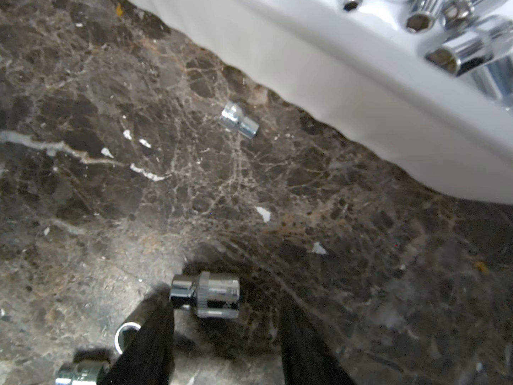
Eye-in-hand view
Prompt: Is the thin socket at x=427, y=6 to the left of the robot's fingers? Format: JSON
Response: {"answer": false}

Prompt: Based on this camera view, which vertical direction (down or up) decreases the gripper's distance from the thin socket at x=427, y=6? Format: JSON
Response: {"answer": "up"}

